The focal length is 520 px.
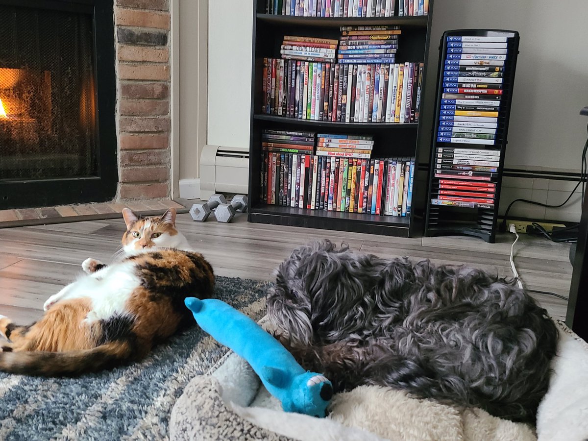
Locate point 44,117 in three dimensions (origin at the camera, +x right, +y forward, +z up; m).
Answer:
(-1.21, 2.51, 0.50)

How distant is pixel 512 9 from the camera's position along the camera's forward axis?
8.13ft

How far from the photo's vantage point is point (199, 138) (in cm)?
286

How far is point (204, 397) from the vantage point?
82 centimetres

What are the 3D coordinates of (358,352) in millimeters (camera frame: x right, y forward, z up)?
(128, 1022, -260)

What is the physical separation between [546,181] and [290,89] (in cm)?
134

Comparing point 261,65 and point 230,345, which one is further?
point 261,65

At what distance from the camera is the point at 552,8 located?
96.3 inches

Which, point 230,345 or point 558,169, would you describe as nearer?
point 230,345

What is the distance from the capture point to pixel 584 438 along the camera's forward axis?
2.52 feet

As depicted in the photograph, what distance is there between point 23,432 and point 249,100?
217 centimetres

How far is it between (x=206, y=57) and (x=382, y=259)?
1972 mm

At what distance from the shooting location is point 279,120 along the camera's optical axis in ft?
8.01

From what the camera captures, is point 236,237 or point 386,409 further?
point 236,237

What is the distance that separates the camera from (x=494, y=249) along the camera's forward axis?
221 cm

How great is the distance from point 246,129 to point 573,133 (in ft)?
5.44

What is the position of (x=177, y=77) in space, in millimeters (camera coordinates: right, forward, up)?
(-609, 2701, 744)

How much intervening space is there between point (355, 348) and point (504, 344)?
0.92ft

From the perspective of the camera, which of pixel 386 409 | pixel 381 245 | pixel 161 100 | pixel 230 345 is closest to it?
pixel 386 409

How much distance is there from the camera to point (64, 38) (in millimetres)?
2457

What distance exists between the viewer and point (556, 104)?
2.52 meters

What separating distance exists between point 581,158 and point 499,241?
66 cm

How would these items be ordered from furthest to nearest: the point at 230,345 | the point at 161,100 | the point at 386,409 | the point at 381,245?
the point at 161,100 > the point at 381,245 > the point at 230,345 > the point at 386,409
